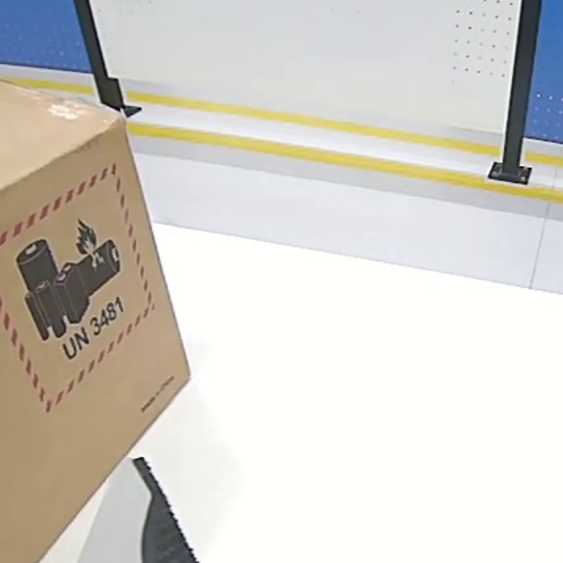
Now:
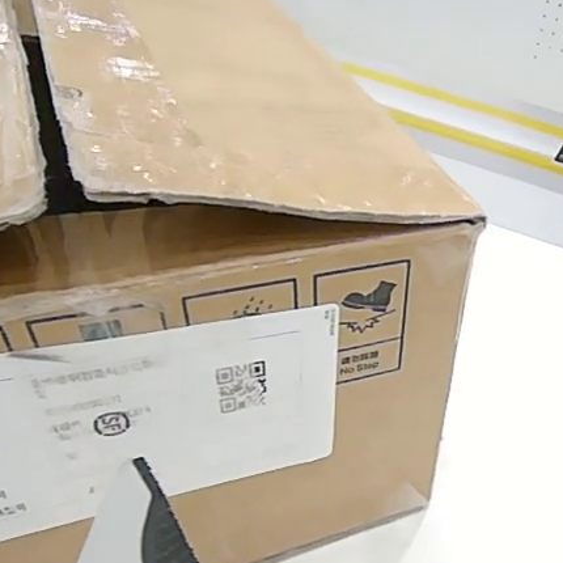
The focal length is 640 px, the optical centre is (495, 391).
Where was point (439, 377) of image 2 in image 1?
moved
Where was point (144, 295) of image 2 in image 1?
moved
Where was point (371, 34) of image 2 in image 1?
[289, 80]
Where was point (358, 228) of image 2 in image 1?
moved
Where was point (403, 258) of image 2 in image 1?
moved
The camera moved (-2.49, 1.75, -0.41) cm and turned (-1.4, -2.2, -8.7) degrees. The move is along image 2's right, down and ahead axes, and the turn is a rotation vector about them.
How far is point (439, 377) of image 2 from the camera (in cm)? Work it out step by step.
Same point in image 1: it moved, so can't triangulate
Depth ≈ 26.5 cm
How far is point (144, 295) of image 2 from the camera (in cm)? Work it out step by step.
Same point in image 1: it moved, so can't triangulate
Depth ≈ 17.9 cm
